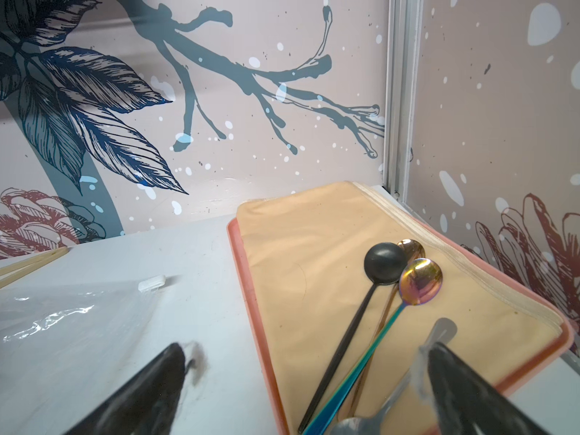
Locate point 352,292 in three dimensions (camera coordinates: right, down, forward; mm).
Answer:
(74, 81, 281)

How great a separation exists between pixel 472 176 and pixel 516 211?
73 millimetres

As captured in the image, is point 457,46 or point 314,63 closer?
point 457,46

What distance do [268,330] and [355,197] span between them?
0.290m

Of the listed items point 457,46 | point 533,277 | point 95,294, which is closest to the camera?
point 533,277

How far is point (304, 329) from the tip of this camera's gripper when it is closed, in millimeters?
167

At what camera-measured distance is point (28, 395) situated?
0.826 feet

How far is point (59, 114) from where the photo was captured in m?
0.438

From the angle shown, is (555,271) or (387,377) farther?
(555,271)

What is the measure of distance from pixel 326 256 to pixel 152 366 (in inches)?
10.86

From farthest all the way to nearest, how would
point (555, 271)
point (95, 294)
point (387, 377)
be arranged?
point (95, 294), point (555, 271), point (387, 377)

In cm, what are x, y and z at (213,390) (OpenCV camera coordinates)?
(-6.8, 14.4, 22.4)

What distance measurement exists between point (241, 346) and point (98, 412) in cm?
20.5

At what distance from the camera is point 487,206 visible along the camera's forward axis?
313 mm

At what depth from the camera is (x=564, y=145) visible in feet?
0.698

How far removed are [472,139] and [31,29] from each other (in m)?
0.660

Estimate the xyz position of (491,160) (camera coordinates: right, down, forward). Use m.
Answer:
(0.254, -0.067, 0.293)

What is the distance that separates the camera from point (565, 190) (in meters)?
0.219

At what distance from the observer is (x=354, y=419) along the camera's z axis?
7.18 inches

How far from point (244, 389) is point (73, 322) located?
25.5 centimetres

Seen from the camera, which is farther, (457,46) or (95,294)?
(95,294)

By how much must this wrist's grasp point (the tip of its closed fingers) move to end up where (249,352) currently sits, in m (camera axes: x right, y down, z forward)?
(-0.045, 0.076, 0.152)

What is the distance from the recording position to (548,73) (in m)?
0.214

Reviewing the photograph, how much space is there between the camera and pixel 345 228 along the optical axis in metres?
0.384

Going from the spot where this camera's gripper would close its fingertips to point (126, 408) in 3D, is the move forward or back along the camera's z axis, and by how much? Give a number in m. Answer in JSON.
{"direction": "back", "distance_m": 0.027}

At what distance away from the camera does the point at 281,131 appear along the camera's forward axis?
49.3cm

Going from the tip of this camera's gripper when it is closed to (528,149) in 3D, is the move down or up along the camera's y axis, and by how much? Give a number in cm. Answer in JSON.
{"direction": "up", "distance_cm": 11.8}
